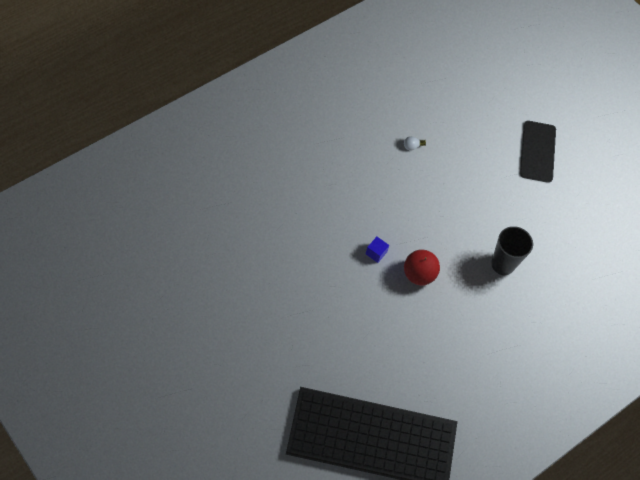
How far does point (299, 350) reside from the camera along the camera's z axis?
2020 millimetres

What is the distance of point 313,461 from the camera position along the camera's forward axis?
75.71 inches

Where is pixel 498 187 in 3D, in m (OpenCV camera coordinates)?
(0.378, -0.111, 2.233)

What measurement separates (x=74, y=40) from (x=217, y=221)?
1218 millimetres

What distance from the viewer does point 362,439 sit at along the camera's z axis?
1933 mm

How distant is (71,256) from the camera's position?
2065 mm

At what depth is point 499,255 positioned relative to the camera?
6.803ft

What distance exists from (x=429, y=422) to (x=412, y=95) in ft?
2.459

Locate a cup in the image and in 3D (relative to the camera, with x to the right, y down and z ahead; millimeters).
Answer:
(513,247), at (390, 15, 2127)

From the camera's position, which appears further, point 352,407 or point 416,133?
point 416,133

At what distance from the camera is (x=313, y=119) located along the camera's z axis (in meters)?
2.268

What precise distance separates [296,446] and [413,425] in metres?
0.222

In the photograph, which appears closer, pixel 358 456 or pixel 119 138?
pixel 358 456

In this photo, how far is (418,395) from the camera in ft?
6.565

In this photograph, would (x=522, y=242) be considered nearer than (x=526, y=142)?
Yes

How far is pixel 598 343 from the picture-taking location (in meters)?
2.087

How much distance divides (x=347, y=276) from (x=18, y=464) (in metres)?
0.987

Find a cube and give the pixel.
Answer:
(377, 249)

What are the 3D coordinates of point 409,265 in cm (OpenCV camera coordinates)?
(17.5, 5.0, 206.7)
